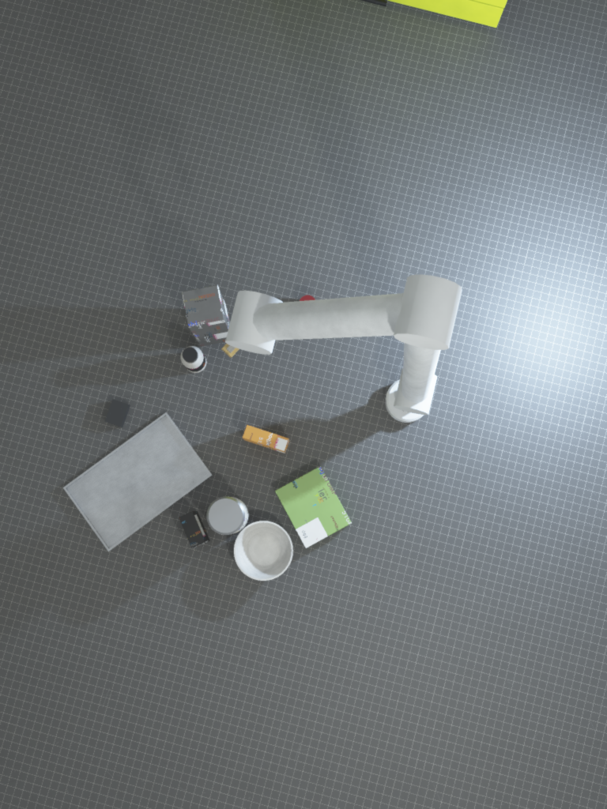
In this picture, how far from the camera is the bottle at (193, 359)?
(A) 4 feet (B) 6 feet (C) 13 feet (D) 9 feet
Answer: B
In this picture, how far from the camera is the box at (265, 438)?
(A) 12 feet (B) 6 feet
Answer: B
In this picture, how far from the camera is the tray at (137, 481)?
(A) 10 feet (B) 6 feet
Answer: B
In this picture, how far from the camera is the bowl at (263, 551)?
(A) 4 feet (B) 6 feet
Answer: B
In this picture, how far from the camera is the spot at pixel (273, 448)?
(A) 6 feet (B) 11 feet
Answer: A
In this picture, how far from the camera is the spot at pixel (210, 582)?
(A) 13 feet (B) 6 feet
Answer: B
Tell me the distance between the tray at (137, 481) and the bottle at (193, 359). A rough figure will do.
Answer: 1 foot.
